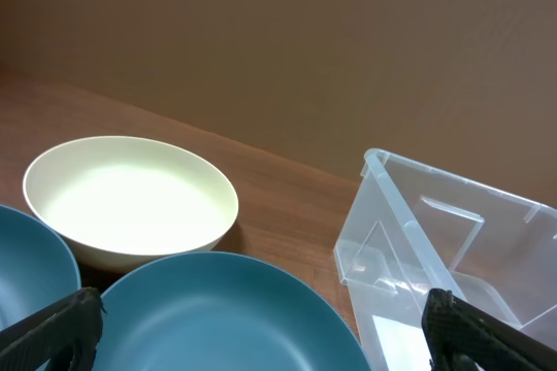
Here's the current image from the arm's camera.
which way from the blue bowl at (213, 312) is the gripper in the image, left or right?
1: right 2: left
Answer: 1
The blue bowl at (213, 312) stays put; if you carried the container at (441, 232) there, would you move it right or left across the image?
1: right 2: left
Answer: 2
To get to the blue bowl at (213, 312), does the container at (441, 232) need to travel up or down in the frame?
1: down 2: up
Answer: 1
